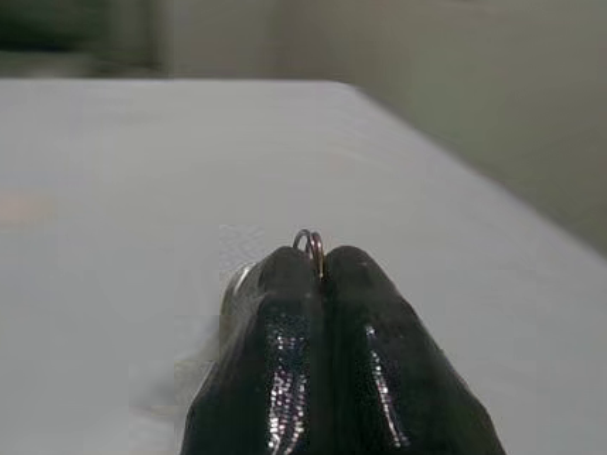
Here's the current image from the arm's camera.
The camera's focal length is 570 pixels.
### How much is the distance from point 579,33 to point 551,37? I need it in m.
0.036m

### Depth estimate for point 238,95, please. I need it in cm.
86.0cm

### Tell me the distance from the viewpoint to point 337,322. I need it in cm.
7.4cm

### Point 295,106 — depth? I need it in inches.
32.7in

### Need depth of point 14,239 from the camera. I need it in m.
0.335m

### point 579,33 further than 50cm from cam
Yes

